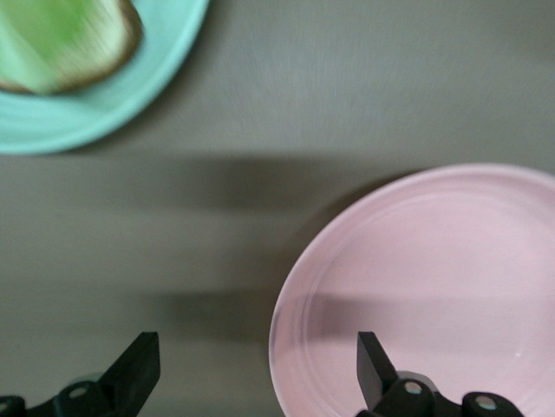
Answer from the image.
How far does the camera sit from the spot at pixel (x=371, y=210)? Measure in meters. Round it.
approx. 0.17 meters
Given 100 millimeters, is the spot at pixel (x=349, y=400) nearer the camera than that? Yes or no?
no
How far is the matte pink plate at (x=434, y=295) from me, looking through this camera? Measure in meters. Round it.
approx. 0.19 meters
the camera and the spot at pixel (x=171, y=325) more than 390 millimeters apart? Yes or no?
no
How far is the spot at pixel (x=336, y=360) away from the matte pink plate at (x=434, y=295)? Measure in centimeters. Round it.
approx. 7 centimeters
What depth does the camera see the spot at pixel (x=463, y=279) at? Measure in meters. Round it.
approx. 0.19 meters
